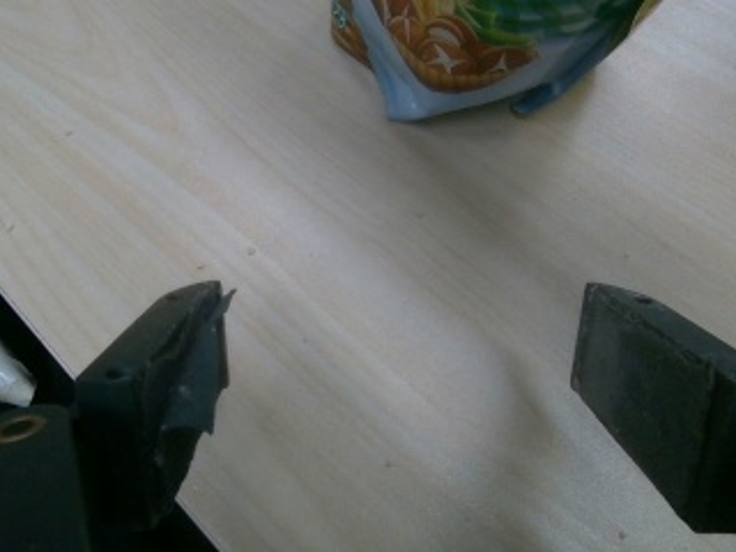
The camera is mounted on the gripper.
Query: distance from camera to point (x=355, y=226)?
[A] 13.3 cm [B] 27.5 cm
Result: [A] 13.3 cm
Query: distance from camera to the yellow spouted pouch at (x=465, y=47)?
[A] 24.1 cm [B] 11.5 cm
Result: [B] 11.5 cm
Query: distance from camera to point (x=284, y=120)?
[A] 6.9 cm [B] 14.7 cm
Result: [B] 14.7 cm
